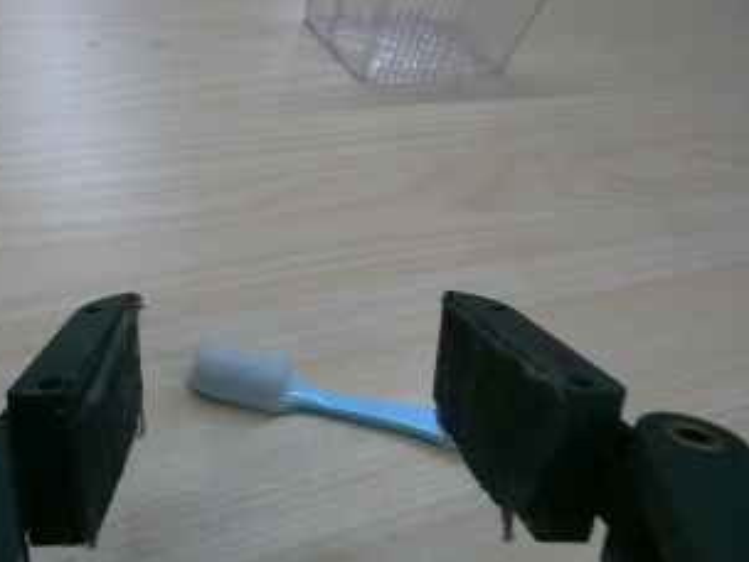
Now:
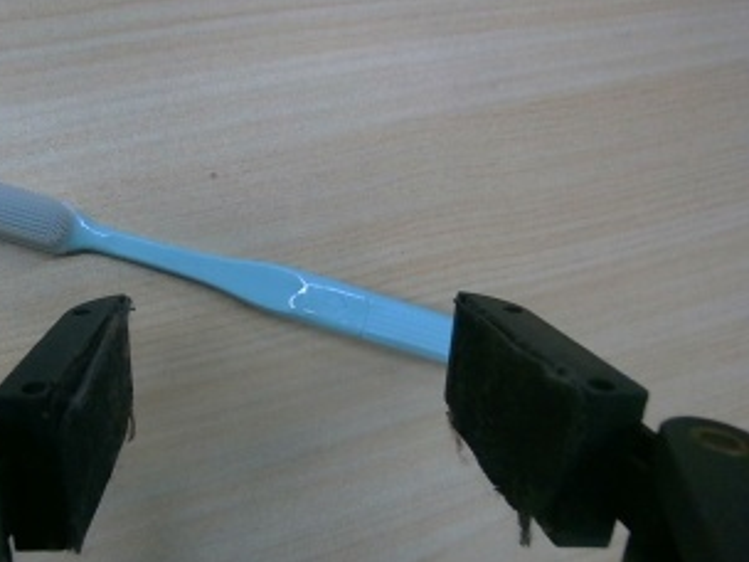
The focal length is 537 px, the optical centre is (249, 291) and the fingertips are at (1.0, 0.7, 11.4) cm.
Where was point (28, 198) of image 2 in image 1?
[261, 354]
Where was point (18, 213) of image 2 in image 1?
[248, 369]
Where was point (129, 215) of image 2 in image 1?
[331, 381]
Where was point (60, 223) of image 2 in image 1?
[280, 378]
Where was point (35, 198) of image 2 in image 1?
[266, 354]
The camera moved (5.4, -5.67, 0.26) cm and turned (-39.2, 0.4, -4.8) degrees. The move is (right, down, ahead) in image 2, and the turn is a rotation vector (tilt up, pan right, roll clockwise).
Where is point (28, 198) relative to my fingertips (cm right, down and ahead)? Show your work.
Match in image 1: (261, 354)
Lens distortion: small
With the camera's turn undone = (261, 354) rotated by (39.2, -0.4, 4.8) degrees = (271, -50)
Disparity in y = -50 - 198 = -248 px
Pixels from centre = -50 - 291 = -341 px
Depth = (focal length × move down - pixels from centre × move ahead) / disparity = (537 × (-5.67) - (-341) × 0.26) / (-248) = (-3044.79 - (-88.66)) / (-248) = -2956.13 / (-248) = 11.9 cm
Right of the camera = (x - centre x) × depth / focal length = (28 - 249) × 11.9 / 537 = -4.9 cm
Down from the camera = (y - centre y) × depth / focal length = (198 - 291) × 11.9 / 537 = -2.1 cm
From the fingertips = (right, down, depth) - fingertips = (-4.9, -2.1, 11.9) - (1.0, 0.7, 11.4) = (-5.9, -2.8, 0.5) cm
Between the fingers? no
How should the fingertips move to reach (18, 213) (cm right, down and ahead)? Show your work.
Match in image 1: (248, 369)
Lens distortion: small
With the camera's turn undone = (248, 369) rotated by (39.2, -0.4, 4.8) degrees = (254, -31)
Disparity in y = -31 - 213 = -244 px
Pixels from centre = -31 - 291 = -322 px
Depth = (focal length × move down - pixels from centre × move ahead) / disparity = (537 × (-5.67) - (-322) × 0.26) / (-244) = (-3044.79 - (-83.72)) / (-244) = -2961.07 / (-244) = 12.1 cm
Right of the camera = (x - centre x) × depth / focal length = (18 - 249) × 12.1 / 537 = -5.2 cm
Down from the camera = (y - centre y) × depth / focal length = (213 - 291) × 12.1 / 537 = -1.8 cm
From the fingertips = (right, down, depth) - fingertips = (-5.2, -1.8, 12.1) - (1.0, 0.7, 11.4) = (-6.2, -2.5, 0.7) cm
Between the fingers? no
